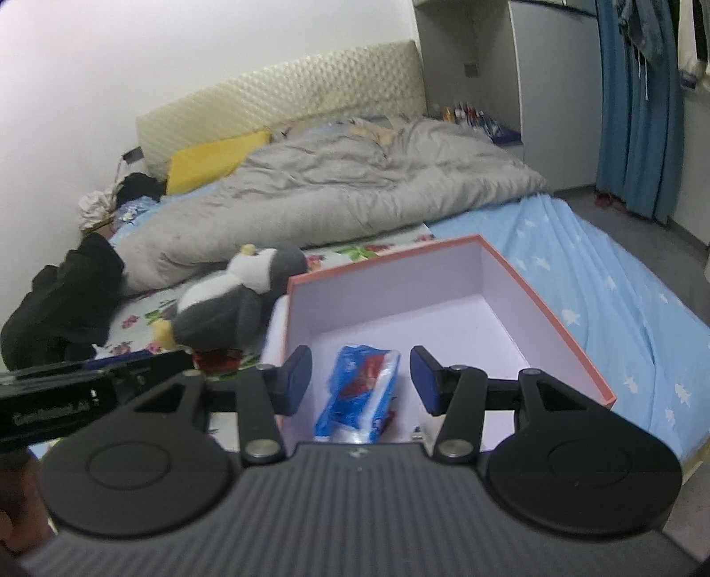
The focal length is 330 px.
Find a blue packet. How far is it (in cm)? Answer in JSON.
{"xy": [363, 377], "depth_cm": 38.8}
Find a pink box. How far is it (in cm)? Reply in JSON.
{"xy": [452, 297], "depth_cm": 54.6}
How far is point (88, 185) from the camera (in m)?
1.599
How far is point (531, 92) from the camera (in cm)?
145.4
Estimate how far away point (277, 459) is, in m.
0.058
